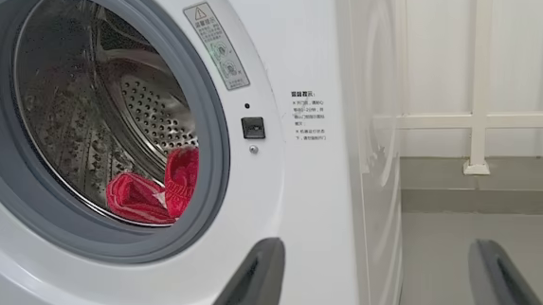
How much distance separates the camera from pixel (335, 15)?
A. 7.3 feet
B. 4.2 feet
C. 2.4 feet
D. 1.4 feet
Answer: D.
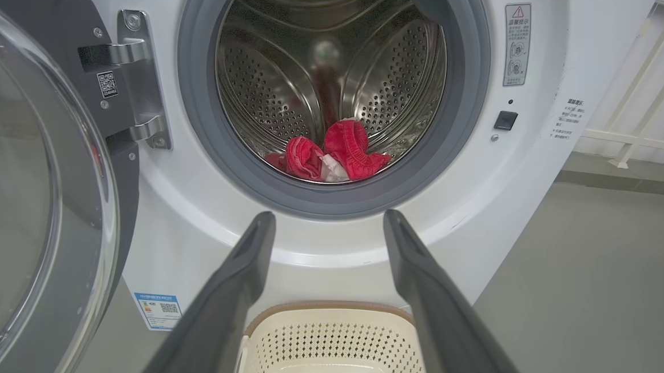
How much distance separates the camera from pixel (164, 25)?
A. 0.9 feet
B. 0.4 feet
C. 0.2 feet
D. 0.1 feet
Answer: A.
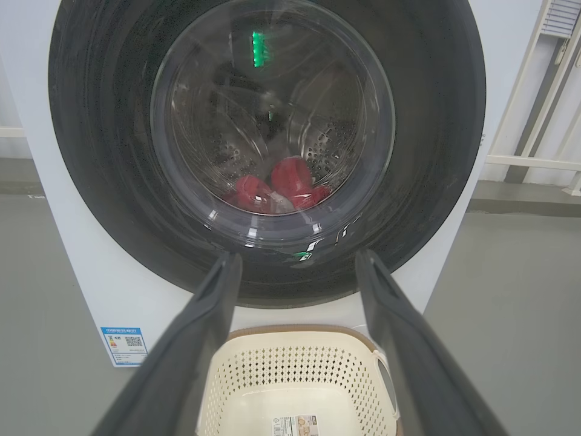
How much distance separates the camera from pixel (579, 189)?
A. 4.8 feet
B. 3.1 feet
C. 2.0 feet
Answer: A.
